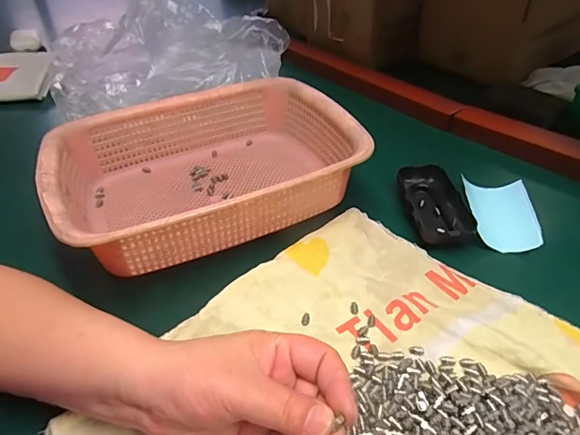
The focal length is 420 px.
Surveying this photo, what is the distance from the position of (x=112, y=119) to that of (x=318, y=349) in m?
0.362

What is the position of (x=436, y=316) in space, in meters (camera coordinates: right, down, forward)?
(0.117, 0.079, 0.336)

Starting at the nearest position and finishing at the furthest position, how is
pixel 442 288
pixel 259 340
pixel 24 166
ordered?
pixel 259 340
pixel 442 288
pixel 24 166

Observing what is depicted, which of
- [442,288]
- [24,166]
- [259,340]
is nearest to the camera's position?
[259,340]

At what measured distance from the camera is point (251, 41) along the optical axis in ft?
1.884

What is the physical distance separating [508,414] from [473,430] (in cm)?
2.6

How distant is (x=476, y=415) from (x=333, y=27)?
0.650 m

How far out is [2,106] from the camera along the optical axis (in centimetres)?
68.8

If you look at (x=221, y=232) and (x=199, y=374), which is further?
(x=221, y=232)

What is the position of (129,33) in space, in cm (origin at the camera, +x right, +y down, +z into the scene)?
(-25.3, -29.0, 66.6)

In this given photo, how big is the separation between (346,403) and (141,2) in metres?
0.704

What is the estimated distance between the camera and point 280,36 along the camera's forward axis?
1.897 ft

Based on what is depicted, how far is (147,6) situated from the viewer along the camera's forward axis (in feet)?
2.278

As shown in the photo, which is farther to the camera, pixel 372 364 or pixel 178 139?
pixel 178 139

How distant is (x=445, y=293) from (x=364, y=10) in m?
0.488

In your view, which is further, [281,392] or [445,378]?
[445,378]

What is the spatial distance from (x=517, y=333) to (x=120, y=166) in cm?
44.0

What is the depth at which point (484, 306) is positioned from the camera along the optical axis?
347 mm

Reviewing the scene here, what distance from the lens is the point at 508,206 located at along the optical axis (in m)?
0.434

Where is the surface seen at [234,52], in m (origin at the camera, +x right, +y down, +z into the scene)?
(-0.080, -0.237, 0.607)

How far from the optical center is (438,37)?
68.7 centimetres

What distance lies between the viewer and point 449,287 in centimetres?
36.3

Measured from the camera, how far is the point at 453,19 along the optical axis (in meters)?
0.669
